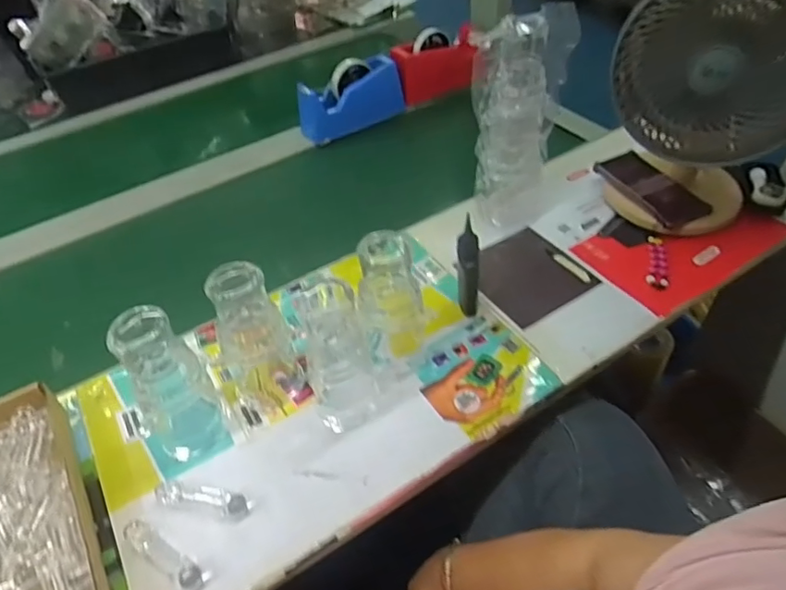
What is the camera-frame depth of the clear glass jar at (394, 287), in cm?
62.1
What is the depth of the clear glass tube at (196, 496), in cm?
55.7
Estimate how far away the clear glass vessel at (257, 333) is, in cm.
58.9
